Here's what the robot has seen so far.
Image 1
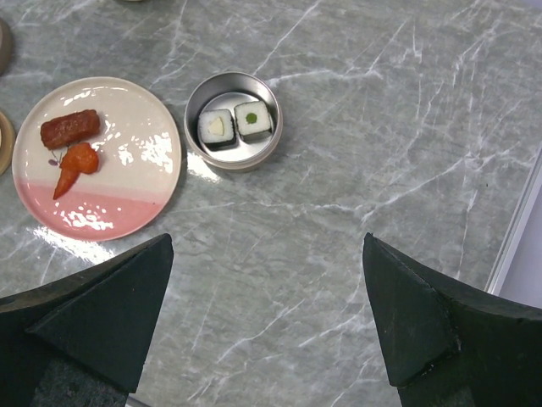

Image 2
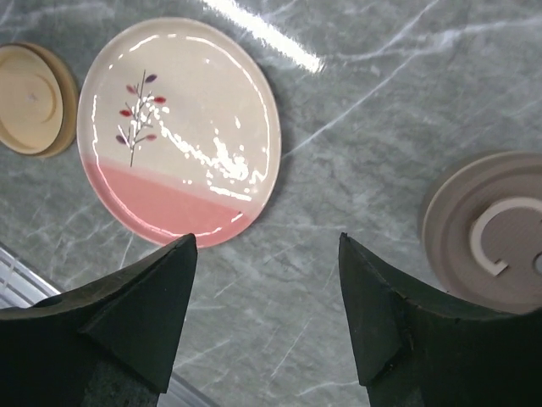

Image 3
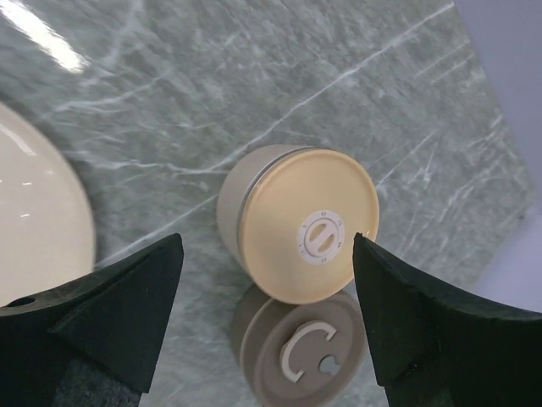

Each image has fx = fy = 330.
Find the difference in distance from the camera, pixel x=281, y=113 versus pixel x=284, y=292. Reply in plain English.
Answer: Just about 4.6 cm.
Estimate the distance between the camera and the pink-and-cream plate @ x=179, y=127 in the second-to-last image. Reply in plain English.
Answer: Roughly 31.0 cm from the viewpoint.
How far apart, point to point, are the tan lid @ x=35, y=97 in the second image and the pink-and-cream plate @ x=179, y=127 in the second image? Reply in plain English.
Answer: Roughly 16.0 cm.
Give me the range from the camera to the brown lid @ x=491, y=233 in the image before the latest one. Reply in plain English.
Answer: Its depth is about 21.5 cm.
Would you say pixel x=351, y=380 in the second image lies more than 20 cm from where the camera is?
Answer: yes
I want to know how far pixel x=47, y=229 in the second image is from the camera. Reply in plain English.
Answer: Its depth is about 38.6 cm.
